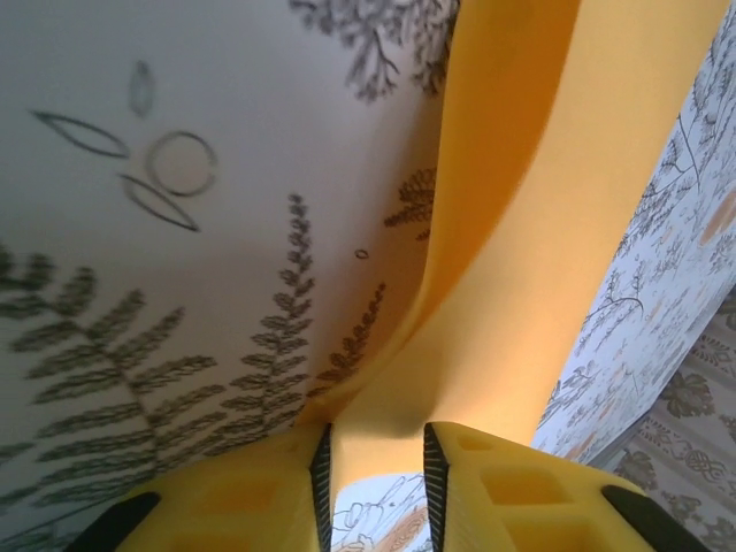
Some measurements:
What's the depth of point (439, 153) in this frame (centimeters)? about 7.7 cm
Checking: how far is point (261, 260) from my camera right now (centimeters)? about 6.3 cm
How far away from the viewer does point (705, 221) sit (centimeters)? about 24.8 cm
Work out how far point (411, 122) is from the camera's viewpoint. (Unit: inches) about 2.7 in
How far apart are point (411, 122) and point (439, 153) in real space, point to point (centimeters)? about 1.0 cm
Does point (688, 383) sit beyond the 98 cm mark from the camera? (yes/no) no
